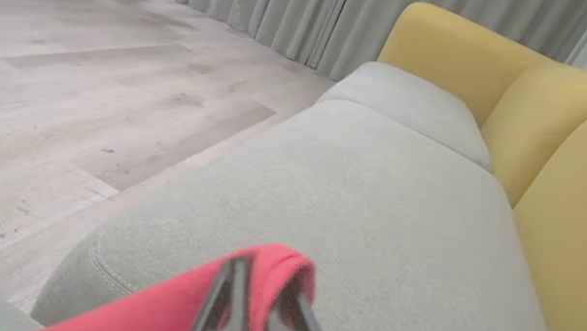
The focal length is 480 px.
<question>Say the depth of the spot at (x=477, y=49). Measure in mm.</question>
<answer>2463 millimetres</answer>
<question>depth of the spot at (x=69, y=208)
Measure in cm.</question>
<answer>100.5 centimetres</answer>
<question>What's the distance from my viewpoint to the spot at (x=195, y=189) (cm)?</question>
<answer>58.3 centimetres</answer>
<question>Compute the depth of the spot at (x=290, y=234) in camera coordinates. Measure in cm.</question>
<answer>54.9 centimetres</answer>
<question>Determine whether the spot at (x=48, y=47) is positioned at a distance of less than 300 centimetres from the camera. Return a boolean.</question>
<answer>true</answer>
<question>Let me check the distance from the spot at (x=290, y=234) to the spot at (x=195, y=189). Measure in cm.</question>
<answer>13.1 centimetres</answer>
